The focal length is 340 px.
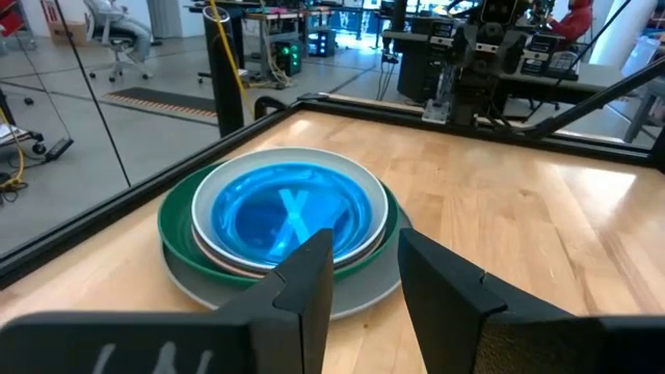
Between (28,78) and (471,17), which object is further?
(28,78)

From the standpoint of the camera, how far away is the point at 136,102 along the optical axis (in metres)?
3.620

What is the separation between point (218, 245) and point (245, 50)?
17.655 feet

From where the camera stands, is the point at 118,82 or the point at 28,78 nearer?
the point at 28,78

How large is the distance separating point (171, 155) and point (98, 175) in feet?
1.666

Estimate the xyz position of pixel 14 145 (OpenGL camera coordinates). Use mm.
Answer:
(-2263, 313, -2347)

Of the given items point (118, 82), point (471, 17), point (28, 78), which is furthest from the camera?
point (118, 82)

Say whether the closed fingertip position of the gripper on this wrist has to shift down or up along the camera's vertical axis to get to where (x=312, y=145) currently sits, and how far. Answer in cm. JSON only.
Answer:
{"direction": "up", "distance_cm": 9.9}

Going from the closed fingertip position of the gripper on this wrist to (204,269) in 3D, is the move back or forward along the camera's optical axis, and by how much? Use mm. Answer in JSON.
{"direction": "forward", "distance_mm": 166}

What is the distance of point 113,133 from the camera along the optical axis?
2871 mm

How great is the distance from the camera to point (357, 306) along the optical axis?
27.5 cm

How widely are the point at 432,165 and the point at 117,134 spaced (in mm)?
3085

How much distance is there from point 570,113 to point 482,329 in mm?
759

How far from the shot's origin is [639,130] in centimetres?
272.4

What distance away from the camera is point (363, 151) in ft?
1.990

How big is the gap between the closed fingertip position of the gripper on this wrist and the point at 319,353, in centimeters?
3.9

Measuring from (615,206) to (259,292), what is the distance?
23.51 inches

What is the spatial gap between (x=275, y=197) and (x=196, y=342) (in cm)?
33.5

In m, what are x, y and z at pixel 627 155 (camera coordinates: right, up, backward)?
(0.555, 0.067, -0.634)

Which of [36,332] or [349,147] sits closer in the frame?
[36,332]

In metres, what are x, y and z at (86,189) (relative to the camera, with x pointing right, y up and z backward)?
(-1.558, 0.005, -2.089)

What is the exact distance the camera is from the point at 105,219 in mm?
371

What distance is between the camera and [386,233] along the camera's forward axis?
33.7 centimetres

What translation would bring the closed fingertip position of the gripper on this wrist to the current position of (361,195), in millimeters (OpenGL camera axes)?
(18, 13, -260)

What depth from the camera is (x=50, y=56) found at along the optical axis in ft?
14.885

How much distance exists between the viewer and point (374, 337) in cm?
27.2

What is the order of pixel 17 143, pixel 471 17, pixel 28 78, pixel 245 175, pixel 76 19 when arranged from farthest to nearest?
pixel 76 19
pixel 28 78
pixel 17 143
pixel 471 17
pixel 245 175
